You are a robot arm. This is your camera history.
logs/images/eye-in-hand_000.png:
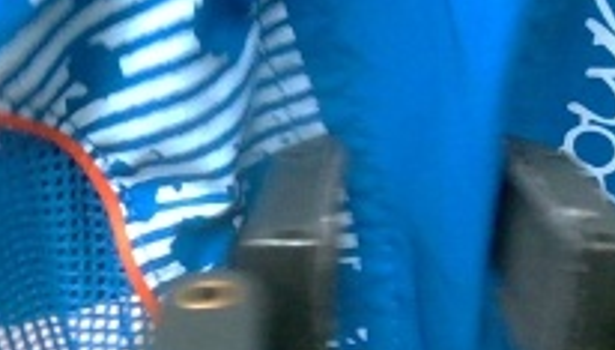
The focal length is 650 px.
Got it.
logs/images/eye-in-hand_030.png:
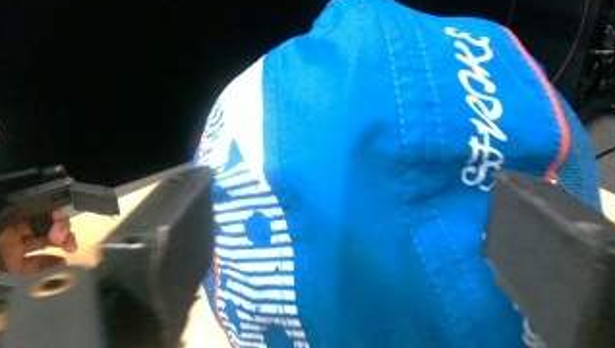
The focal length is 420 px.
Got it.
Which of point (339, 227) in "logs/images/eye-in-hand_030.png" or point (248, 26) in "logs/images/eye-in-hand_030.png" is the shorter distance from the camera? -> That's point (339, 227) in "logs/images/eye-in-hand_030.png".
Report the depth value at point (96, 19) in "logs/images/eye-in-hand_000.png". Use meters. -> 0.110 meters.
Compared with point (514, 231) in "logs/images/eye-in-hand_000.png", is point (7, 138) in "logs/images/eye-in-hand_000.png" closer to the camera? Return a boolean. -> false
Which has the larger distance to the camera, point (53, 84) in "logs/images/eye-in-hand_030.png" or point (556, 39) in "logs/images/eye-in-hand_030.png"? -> Point (556, 39) in "logs/images/eye-in-hand_030.png" sits farther back.
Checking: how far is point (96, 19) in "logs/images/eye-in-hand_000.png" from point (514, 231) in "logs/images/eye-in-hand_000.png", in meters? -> Just about 0.075 meters.
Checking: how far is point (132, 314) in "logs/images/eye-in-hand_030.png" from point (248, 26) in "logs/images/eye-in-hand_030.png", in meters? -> Just about 1.274 meters.
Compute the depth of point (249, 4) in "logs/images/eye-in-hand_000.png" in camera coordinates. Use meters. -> Around 0.113 meters.
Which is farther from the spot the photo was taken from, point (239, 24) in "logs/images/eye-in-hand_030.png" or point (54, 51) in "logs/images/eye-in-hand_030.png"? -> Probably point (239, 24) in "logs/images/eye-in-hand_030.png".
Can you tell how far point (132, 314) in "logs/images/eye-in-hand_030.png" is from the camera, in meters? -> 0.070 meters from the camera.
